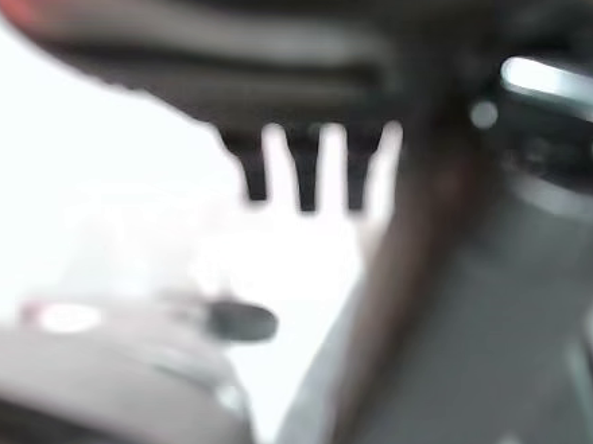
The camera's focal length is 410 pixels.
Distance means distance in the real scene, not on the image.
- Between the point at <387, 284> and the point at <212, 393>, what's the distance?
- 98 mm.
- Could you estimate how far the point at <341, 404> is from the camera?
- 98 mm.
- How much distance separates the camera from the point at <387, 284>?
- 73 mm.
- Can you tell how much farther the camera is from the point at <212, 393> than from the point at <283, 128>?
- 70 mm.
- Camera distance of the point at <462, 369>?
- 67 mm.
